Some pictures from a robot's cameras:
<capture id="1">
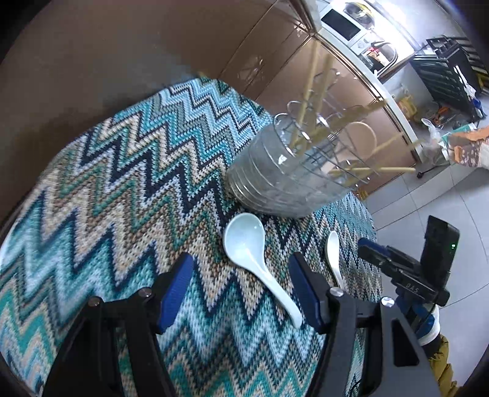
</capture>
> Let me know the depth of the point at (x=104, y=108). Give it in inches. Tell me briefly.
It's roughly 6.4 inches from the lens.
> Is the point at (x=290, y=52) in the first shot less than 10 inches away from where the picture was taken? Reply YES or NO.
NO
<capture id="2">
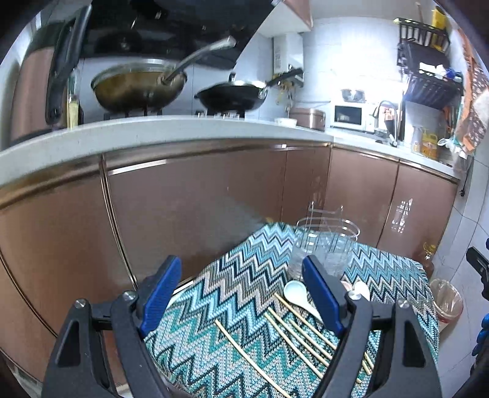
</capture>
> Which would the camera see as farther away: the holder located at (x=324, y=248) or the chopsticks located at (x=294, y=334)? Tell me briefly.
The farther one is the holder.
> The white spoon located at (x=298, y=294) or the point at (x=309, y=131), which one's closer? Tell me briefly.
The white spoon located at (x=298, y=294), I think.
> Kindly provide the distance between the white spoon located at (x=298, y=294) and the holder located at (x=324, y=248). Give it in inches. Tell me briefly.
Close to 4.3 inches.
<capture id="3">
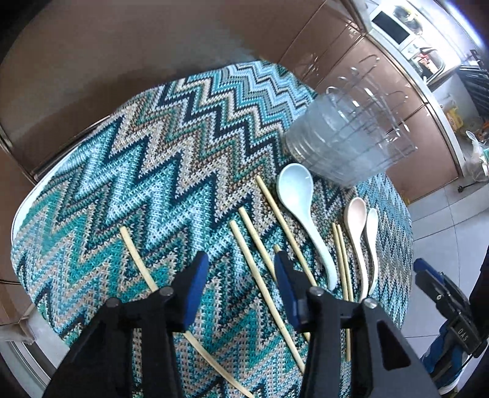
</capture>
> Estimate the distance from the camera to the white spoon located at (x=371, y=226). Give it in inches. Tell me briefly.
The white spoon located at (x=371, y=226) sits about 9.5 inches away.
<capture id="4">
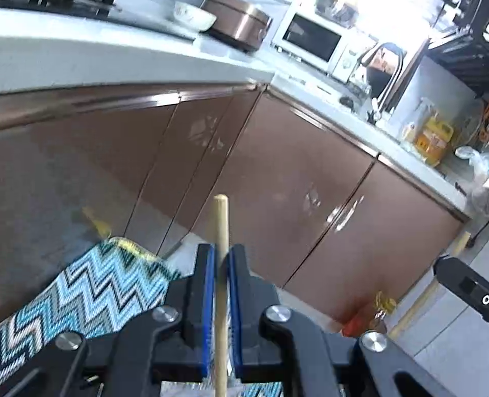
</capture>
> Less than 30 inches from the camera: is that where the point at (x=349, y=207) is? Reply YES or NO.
NO
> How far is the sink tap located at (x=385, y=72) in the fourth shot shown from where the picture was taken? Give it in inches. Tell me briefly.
Roughly 50.8 inches.
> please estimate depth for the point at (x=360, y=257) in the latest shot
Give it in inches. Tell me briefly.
Maybe 43.8 inches.
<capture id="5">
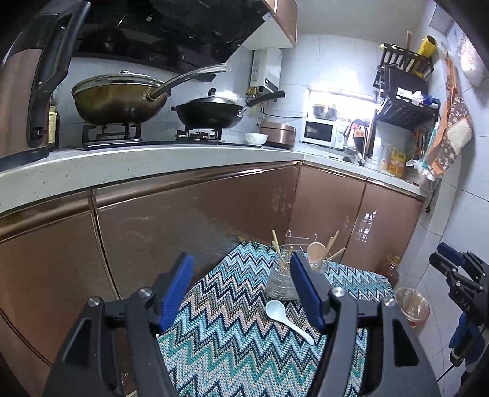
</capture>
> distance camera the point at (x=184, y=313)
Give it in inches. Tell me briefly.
It's 13.9 inches away.
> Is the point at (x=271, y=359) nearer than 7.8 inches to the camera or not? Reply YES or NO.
NO
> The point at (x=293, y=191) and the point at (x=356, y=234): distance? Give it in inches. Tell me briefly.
The distance is about 20.6 inches.
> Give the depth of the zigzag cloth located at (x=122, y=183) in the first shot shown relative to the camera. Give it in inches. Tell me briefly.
Looks like 5.9 inches.
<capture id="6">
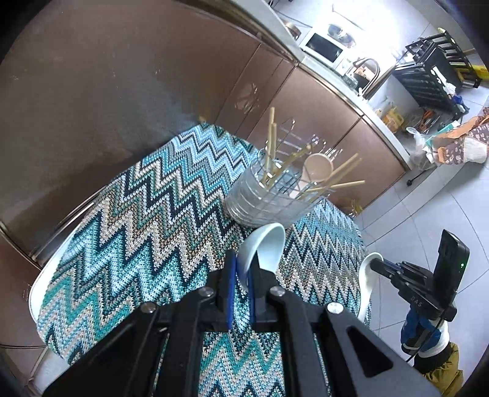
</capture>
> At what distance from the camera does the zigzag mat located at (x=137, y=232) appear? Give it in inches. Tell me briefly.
Roughly 8.5 inches from the viewpoint.
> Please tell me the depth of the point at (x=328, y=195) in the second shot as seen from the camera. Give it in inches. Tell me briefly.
45.3 inches from the camera.
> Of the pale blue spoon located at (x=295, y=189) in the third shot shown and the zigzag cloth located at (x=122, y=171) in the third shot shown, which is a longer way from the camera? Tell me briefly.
The pale blue spoon sits farther back.
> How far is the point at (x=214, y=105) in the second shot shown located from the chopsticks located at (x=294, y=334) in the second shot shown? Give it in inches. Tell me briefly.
I get 32.0 inches.
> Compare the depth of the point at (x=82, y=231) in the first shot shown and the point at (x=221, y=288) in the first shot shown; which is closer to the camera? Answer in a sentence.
Pretty sure it's the point at (x=82, y=231) in the first shot shown.
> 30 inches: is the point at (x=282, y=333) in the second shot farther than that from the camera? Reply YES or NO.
NO
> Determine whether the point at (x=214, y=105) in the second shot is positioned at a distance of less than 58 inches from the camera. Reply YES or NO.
YES
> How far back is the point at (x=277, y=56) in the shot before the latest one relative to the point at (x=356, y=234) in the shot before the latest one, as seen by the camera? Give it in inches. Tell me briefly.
Roughly 9.8 inches farther from the camera.
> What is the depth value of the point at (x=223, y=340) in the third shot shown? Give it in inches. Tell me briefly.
Close to 4.9 inches.
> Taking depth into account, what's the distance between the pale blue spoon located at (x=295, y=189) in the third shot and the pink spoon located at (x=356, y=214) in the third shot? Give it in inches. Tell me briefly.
Roughly 4.3 inches.
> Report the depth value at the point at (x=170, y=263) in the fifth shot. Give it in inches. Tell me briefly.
The depth is 15.2 inches.
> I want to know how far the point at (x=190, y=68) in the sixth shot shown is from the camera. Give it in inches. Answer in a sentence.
The camera is 9.5 inches from the point at (x=190, y=68) in the sixth shot shown.
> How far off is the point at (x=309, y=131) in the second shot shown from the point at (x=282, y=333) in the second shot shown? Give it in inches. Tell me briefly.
I'd say 28.7 inches.
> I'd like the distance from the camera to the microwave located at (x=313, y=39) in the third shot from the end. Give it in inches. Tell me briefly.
Around 53.6 inches.
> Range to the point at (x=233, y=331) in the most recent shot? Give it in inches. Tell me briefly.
Approximately 7.8 inches.
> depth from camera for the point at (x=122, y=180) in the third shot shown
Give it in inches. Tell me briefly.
5.4 inches from the camera.
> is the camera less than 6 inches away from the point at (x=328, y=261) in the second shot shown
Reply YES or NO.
NO
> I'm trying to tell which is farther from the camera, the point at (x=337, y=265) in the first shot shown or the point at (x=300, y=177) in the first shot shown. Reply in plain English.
The point at (x=337, y=265) in the first shot shown, by depth.
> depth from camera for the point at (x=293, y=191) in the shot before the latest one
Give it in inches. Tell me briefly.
The depth is 45.8 inches.
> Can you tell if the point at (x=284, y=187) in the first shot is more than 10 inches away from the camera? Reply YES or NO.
NO
